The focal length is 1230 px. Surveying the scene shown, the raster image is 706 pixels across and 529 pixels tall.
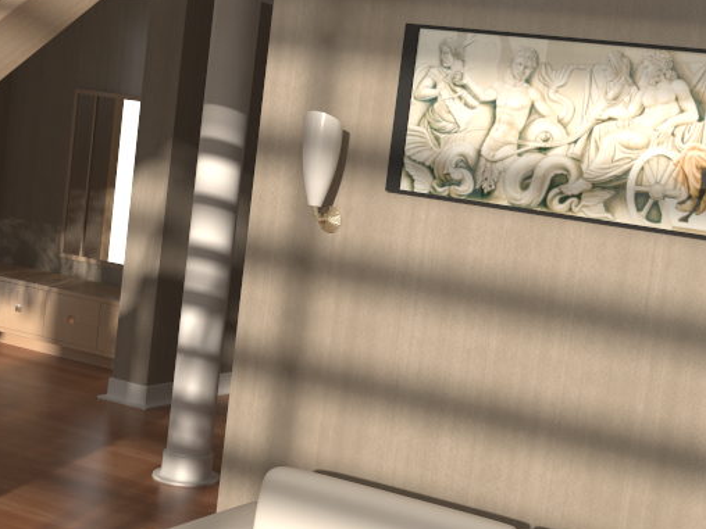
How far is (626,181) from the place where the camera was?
3.24 meters

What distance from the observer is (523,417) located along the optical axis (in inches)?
135

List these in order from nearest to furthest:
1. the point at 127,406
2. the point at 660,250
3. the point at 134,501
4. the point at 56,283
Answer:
the point at 660,250 < the point at 134,501 < the point at 127,406 < the point at 56,283

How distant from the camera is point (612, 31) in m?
3.27

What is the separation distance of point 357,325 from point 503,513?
27.8 inches

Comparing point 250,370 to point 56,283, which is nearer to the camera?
point 250,370

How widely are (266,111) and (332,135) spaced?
0.35 metres

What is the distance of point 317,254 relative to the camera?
3.78 meters

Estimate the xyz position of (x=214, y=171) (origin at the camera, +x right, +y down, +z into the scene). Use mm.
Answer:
(-604, -411, 5561)

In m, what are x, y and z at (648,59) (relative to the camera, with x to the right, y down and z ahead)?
(0.78, -0.55, 3.21)

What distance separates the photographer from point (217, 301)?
5641 mm

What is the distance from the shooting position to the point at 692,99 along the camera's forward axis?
10.3ft

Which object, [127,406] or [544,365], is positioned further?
[127,406]

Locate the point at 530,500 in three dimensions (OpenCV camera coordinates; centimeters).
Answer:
(50, 67, 343)

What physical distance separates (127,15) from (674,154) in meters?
5.96

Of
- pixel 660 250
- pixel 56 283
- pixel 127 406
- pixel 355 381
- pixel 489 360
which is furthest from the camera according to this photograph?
pixel 56 283

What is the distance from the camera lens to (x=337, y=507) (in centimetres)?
323

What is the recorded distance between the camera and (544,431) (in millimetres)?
3400

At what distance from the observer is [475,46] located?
3466 millimetres

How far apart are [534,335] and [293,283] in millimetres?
810

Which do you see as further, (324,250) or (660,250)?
(324,250)

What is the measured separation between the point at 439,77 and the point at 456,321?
0.70 metres

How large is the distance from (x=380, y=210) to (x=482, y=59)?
0.54 m
